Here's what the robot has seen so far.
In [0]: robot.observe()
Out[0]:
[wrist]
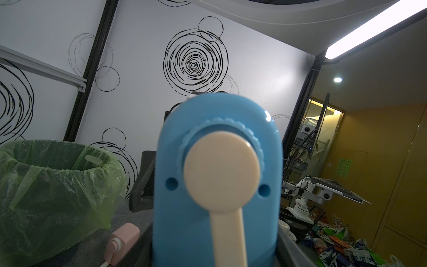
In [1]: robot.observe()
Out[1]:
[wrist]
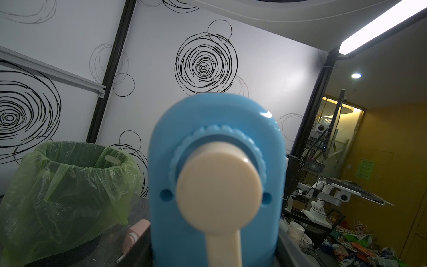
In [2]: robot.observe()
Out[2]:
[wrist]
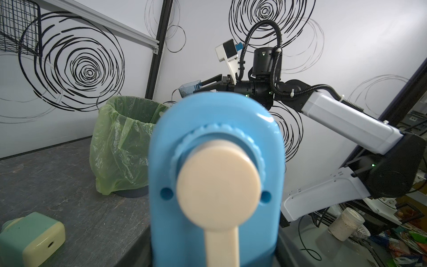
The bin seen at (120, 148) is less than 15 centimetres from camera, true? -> No
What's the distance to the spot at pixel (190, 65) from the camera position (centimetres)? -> 76 centimetres
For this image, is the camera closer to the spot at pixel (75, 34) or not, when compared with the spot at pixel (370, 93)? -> Yes
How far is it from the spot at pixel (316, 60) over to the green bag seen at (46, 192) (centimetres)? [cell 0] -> 106 centimetres
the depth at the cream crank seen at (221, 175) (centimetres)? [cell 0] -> 5 centimetres
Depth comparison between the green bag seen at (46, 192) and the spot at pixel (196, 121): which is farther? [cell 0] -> The green bag seen at (46, 192)
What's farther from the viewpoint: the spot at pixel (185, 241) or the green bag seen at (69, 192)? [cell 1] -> The green bag seen at (69, 192)
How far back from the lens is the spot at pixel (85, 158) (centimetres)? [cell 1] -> 47 centimetres
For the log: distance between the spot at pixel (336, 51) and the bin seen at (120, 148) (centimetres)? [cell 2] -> 78 centimetres
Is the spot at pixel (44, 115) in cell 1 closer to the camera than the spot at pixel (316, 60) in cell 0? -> Yes
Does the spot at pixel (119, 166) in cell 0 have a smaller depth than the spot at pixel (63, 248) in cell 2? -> No
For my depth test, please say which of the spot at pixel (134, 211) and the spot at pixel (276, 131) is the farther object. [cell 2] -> The spot at pixel (134, 211)
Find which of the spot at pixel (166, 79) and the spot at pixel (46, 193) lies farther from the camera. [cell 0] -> The spot at pixel (166, 79)
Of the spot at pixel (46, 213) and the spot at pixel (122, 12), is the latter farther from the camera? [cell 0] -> Yes
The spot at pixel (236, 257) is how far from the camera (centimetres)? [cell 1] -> 6 centimetres
